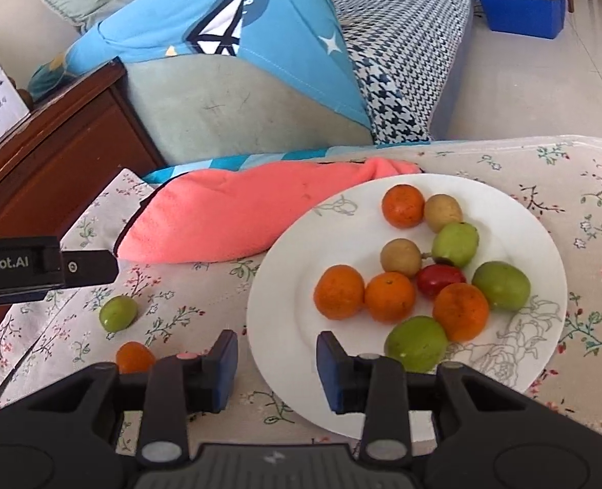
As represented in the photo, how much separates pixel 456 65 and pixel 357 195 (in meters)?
0.879

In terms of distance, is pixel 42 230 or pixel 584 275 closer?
pixel 584 275

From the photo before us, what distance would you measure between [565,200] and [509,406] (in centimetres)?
25.2

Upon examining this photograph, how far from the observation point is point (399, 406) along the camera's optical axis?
0.072 m

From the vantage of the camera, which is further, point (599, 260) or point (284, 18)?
point (284, 18)

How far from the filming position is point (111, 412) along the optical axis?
69 mm

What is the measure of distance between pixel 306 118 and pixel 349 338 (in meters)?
0.270

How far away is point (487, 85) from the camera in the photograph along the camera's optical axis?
1.051 m

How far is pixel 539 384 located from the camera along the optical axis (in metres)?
0.169

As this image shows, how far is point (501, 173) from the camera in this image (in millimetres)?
294

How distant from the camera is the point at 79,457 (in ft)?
0.155

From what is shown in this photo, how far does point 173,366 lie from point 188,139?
19.00 inches

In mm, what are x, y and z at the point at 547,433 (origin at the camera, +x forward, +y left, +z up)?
(54, -47, -35)

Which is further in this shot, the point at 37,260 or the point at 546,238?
the point at 546,238

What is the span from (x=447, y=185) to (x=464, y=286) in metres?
0.115

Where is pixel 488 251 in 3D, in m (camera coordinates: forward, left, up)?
(0.236, -0.127, -0.004)

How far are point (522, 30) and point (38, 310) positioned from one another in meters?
1.849

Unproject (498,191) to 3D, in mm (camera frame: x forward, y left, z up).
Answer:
(256, -147, 39)

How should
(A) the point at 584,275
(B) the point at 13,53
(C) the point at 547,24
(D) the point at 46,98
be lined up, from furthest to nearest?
(C) the point at 547,24 > (B) the point at 13,53 > (D) the point at 46,98 > (A) the point at 584,275

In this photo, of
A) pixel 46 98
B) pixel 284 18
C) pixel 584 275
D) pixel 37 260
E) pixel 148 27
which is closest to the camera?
pixel 37 260

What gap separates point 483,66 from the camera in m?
1.156

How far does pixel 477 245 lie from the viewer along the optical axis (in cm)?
22.7

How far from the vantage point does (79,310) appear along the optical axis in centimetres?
35.3
